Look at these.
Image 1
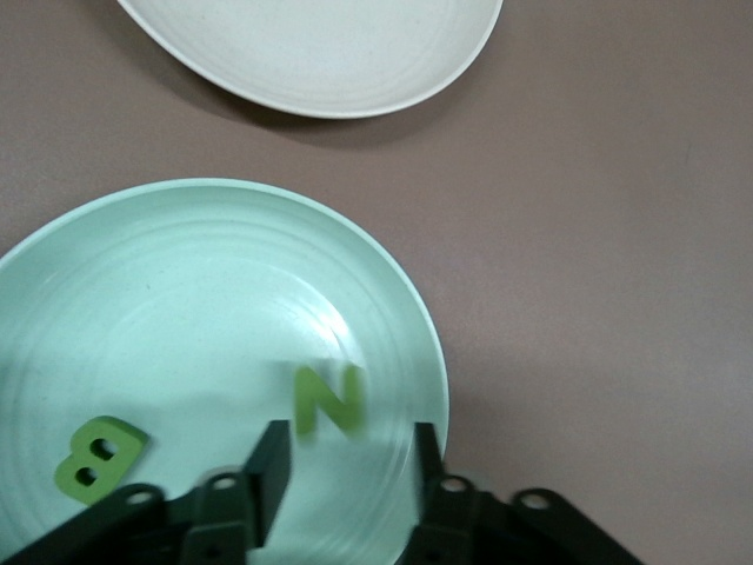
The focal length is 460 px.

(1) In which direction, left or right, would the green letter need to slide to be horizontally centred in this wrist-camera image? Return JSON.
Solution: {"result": "right"}
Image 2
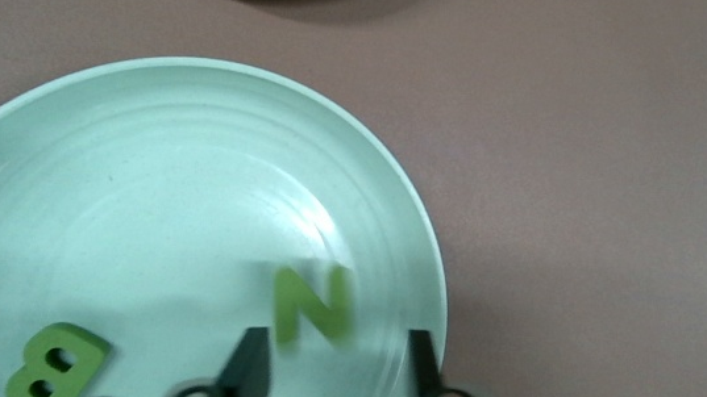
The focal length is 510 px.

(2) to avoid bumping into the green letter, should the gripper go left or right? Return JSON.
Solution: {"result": "right"}
